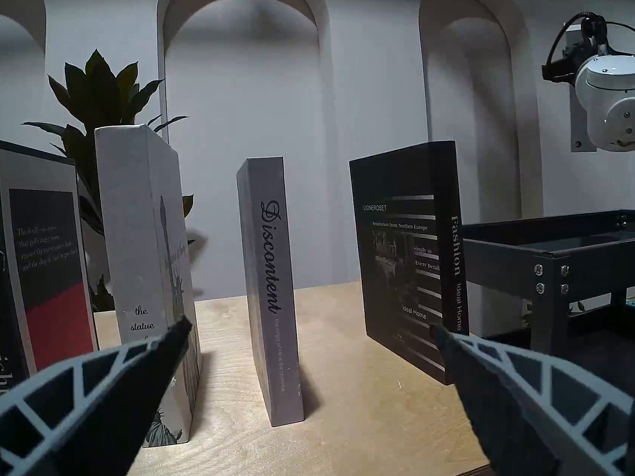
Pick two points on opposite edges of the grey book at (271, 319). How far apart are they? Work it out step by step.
Real span ~ 23.8 cm
Opposite edges: (259, 158), (280, 424)
Span in the image = sqrt((280 - 259)**2 + (424 - 158)**2) = 267 px
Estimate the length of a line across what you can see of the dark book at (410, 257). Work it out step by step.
Real span ~ 24.6 cm
Opposite edges: (401, 148), (420, 368)
Span in the image = sqrt((420 - 401)**2 + (368 - 148)**2) = 221 px
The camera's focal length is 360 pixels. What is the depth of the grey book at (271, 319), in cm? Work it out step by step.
Distance = focal length * real span / span in the image = 360 * 23.8 / 267 = 32.1 cm
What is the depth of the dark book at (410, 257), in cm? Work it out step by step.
Distance = focal length * real span / span in the image = 360 * 24.6 / 221 = 40.1 cm
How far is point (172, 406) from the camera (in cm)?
29.6
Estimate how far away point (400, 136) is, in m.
1.816
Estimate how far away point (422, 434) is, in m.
0.294
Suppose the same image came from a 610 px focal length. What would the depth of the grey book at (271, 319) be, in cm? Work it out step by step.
Distance = focal length * real span / span in the image = 610 * 23.8 / 267 = 54.4 cm
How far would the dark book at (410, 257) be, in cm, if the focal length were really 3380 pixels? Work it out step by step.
Distance = focal length * real span / span in the image = 3380 * 24.6 / 221 = 376.2 cm
